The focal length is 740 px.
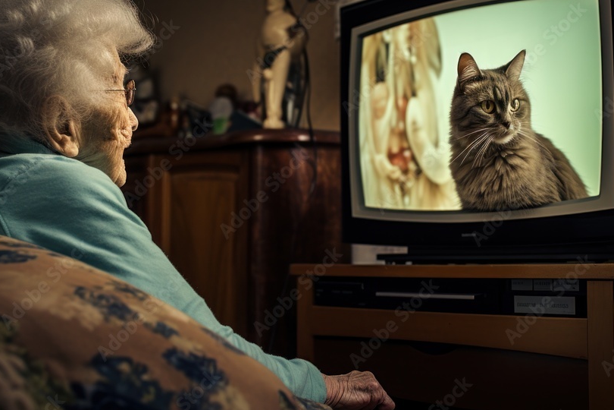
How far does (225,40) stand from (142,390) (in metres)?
2.91

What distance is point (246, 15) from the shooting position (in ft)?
10.4

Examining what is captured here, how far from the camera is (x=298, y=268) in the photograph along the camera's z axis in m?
1.81

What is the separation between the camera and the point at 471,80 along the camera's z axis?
1.58 m

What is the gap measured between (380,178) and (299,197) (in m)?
0.46

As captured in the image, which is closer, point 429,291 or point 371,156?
point 429,291

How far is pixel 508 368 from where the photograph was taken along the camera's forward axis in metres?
1.42

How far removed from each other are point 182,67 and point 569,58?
7.86 ft

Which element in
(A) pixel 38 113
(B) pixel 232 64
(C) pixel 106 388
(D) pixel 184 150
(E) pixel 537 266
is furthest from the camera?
(B) pixel 232 64

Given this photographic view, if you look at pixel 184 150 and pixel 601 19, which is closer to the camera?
pixel 601 19

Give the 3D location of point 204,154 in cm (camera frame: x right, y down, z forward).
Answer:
(-33, -16, 236)

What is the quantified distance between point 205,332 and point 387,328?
3.57 feet

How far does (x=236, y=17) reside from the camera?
3.22 metres

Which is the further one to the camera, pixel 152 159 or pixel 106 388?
pixel 152 159

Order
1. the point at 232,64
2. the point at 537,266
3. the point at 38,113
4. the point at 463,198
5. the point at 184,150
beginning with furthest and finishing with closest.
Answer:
the point at 232,64
the point at 184,150
the point at 463,198
the point at 537,266
the point at 38,113

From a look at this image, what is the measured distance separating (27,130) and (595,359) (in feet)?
3.11

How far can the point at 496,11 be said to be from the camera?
1.56m

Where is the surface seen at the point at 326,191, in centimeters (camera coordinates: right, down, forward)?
(6, -4, 231)

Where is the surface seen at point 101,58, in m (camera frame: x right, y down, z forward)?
(-0.27, -0.19, 0.98)

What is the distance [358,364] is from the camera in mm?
1708

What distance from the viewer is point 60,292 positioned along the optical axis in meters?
0.53

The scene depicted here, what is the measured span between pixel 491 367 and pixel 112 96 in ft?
2.95

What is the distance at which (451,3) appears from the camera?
164 centimetres
